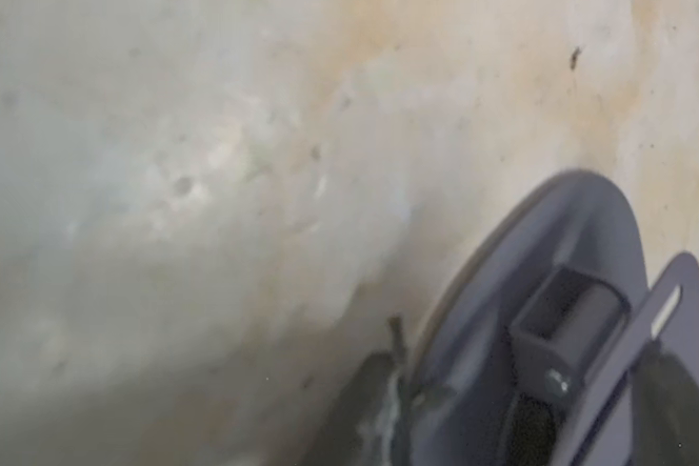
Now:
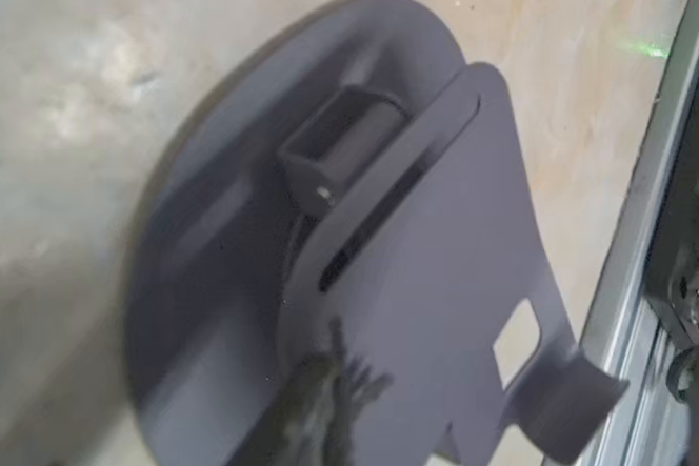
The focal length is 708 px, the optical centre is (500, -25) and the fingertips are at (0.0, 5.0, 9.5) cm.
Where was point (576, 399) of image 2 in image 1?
out of view
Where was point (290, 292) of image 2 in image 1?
out of view
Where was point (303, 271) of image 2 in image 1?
out of view
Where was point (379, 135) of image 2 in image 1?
[600, 322]
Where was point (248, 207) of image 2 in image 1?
[478, 381]
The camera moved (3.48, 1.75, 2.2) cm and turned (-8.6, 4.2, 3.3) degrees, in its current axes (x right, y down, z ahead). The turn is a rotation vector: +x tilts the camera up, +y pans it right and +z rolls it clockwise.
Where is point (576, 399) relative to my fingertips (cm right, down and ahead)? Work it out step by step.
In image 1: out of view, so can't triangulate
Depth by eye ≈ 14.0 cm
Right of the camera ≈ 1.5 cm
Down from the camera ≈ 7.8 cm
From the fingertips = (right, down, depth) − fingertips = (1.5, 7.8, 14.0) − (0.0, 5.0, 9.5) = (1.5, 2.8, 4.5) cm
Would the fingertips close on that exact spot? no
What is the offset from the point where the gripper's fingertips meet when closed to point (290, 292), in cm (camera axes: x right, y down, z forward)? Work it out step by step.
In image 1: out of view, so can't triangulate
Depth by eye ≈ 9.3 cm
Right of the camera ≈ -2.8 cm
Down from the camera ≈ 3.9 cm
From the fingertips = (right, down, depth) − fingertips = (-2.8, 3.9, 9.3) − (0.0, 5.0, 9.5) = (-2.8, -1.1, -0.2) cm
Would the fingertips close on that exact spot? maybe
